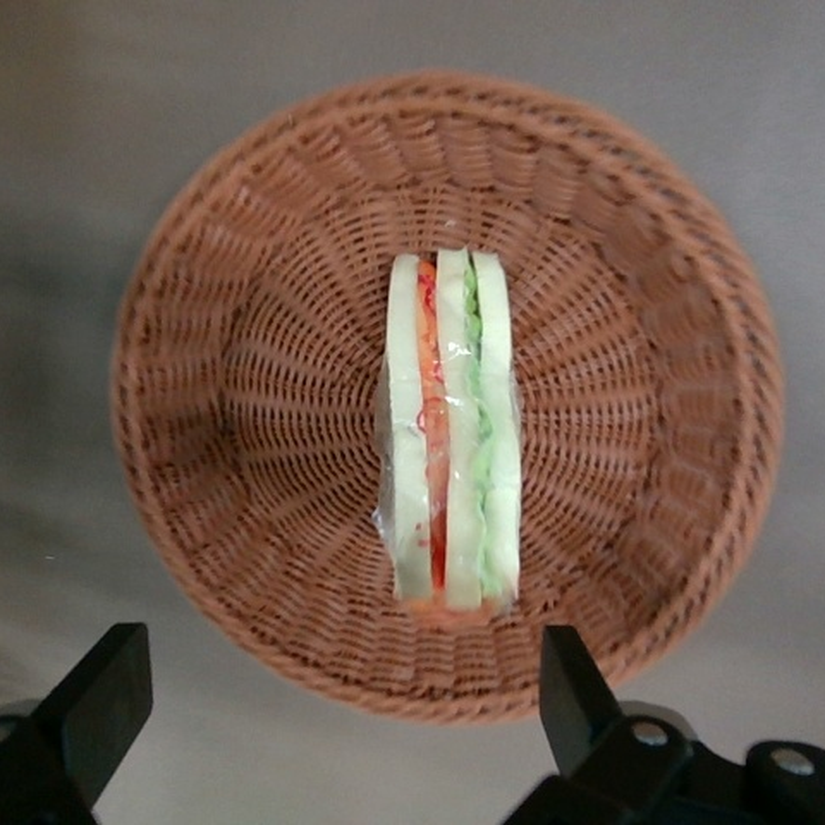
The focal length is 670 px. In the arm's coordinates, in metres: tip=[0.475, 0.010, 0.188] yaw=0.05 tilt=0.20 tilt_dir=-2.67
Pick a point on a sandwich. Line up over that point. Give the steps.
Sandwich: pixel (451, 456)
Spot straight below the gripper: (405, 511)
Offset right in the picture: about 0.015 m
Offset up in the picture: about 0.018 m
Picture right, in the arm's axes = (cos(yaw), sin(yaw)) = (cos(0.05), sin(0.05)) = (0.999, 0.050)
Picture up, in the arm's axes = (-sin(yaw), cos(yaw)) = (-0.050, 0.999)
Move = offset right * picture right + offset up * picture up = 0.015 * (0.999, 0.050) + 0.018 * (-0.050, 0.999) = (0.014, 0.019) m
Target = tip + move = (0.475, 0.010) + (0.014, 0.019) = (0.489, 0.029) m
Distance to move = sqrt(0.014^2 + 0.019^2) = 0.024 m
Lined up before the move (within 0.02 m)? 0.024 >= 0.02, so no
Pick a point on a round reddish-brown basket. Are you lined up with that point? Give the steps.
Round reddish-brown basket: pixel (243, 432)
Spot straight below the gripper: (405, 511)
Offset right in the picture: about -0.105 m
Offset up in the picture: about -0.002 m
Picture right, in the arm's axes = (cos(yaw), sin(yaw)) = (cos(0.05), sin(0.05)) = (0.999, 0.050)
Picture up, in the arm's axes = (-sin(yaw), cos(yaw)) = (-0.050, 0.999)
Move = offset right * picture right + offset up * picture up = -0.105 * (0.999, 0.050) + (-0.002) * (-0.050, 0.999) = (-0.105, -0.007) m
Target = tip + move = (0.475, 0.010) + (-0.105, -0.007) = (0.370, 0.003) m
Distance to move = sqrt((-0.105)^2 + (-0.007)^2) = 0.105 m
Lined up (within 0.02 m)? 0.105 >= 0.02, so no
